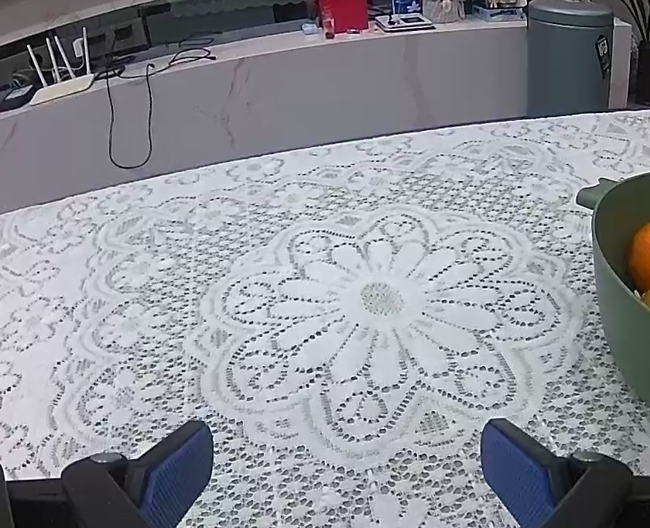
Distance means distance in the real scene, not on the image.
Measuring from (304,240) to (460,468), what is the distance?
0.805ft

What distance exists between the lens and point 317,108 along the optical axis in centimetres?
162.5

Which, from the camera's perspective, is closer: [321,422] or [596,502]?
[596,502]

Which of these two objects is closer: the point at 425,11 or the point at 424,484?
the point at 424,484

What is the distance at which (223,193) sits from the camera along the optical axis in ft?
1.829

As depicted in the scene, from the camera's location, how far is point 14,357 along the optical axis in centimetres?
38.3

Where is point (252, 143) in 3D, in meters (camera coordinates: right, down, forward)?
(-0.211, -0.350, 1.649)

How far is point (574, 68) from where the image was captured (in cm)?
142.1

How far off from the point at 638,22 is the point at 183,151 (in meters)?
1.605

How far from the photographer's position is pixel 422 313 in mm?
368

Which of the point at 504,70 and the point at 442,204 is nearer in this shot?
the point at 442,204

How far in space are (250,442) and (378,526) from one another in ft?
0.286

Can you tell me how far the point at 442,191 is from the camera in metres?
0.504

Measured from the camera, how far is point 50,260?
0.497m

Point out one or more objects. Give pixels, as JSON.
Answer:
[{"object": "white lace cloth", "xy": [381, 308]}]

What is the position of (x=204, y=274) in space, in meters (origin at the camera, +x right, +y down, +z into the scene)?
(-0.093, 0.008, 0.441)

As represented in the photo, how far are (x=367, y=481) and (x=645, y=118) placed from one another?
0.584 m

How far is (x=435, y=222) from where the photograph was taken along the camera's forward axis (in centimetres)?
46.1
